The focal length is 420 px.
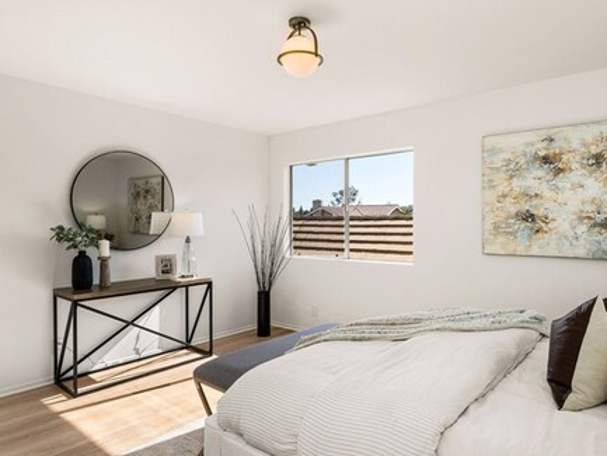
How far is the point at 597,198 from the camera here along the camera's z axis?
9.63 ft

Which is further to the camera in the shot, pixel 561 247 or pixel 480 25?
pixel 561 247

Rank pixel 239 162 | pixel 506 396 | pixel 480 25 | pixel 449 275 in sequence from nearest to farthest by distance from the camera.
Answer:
pixel 506 396 < pixel 480 25 < pixel 449 275 < pixel 239 162

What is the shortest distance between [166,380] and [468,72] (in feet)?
11.2

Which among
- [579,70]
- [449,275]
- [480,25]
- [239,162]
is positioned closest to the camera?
[480,25]

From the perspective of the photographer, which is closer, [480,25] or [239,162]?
[480,25]

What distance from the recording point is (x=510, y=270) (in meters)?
3.41

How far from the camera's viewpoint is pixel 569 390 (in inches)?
58.2

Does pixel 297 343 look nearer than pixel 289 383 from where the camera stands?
No

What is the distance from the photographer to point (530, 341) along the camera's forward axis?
212cm

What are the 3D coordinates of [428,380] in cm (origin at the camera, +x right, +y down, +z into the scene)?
(47, 57, 155)

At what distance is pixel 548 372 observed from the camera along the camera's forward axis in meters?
1.60

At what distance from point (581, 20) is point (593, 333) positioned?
180 centimetres

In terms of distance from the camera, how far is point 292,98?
3.83m

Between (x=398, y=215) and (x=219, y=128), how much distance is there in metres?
2.22

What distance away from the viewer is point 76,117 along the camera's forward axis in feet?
12.3

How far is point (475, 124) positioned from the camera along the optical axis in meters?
3.60

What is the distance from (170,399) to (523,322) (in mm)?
2509

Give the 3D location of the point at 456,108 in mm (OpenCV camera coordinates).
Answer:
(1389, -1077, 3730)

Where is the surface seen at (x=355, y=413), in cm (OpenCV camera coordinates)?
(18, 64, 144)

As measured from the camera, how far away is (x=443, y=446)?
4.16ft

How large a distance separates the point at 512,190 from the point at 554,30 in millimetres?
1319

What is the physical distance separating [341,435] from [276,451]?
307mm
